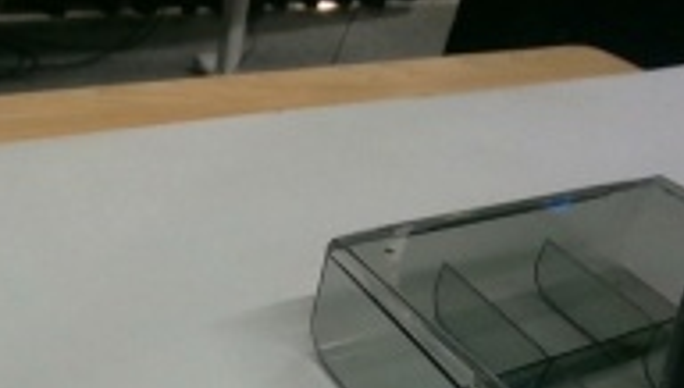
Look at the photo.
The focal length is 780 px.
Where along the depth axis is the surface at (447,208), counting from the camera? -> About 16.3 inches.
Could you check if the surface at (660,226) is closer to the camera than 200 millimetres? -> No.
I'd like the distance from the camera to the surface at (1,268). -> About 11.6 inches.
